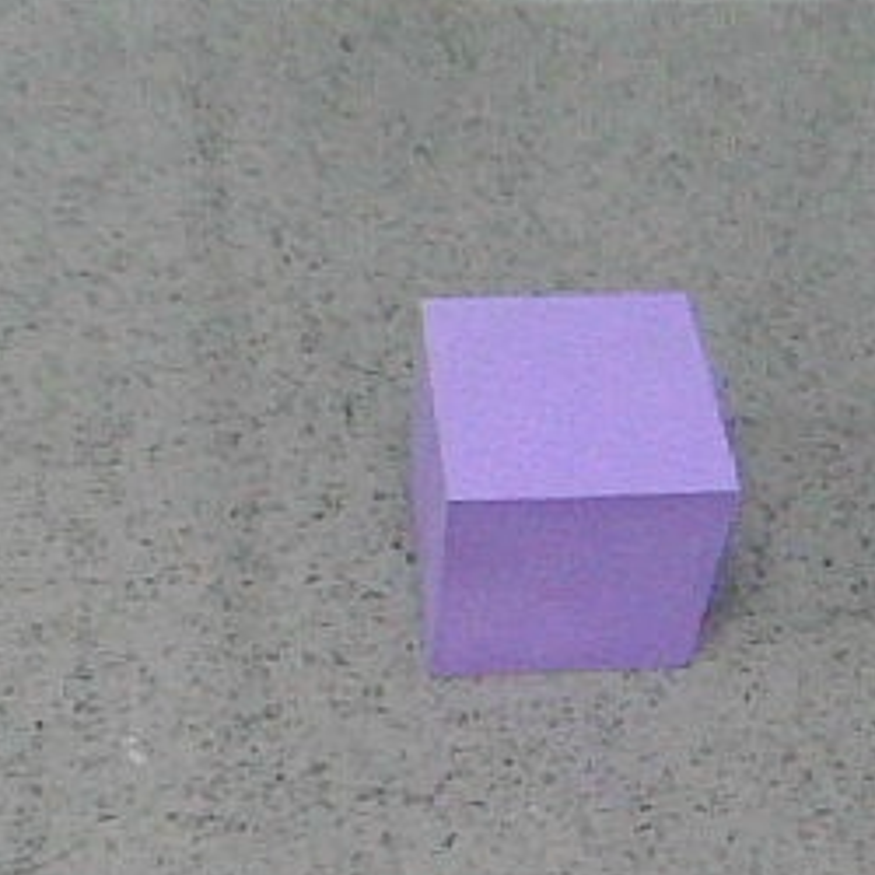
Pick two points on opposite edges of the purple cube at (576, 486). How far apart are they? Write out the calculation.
Real size ≈ 8.3 cm
Endpoints: (571, 297), (582, 671)
Apparent size = √((582 - 571)² + (671 - 297)²) = 374 px
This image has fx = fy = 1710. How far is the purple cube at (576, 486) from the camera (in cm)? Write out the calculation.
Depth = focal length × real size / apparent size = 1710 × 8.3 / 374 = 37.9 cm
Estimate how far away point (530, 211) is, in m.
0.49
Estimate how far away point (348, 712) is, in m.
0.38
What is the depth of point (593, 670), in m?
0.39
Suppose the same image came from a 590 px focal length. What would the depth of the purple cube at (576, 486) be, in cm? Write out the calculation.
Depth = focal length × real size / apparent size = 590 × 8.3 / 374 = 13.1 cm
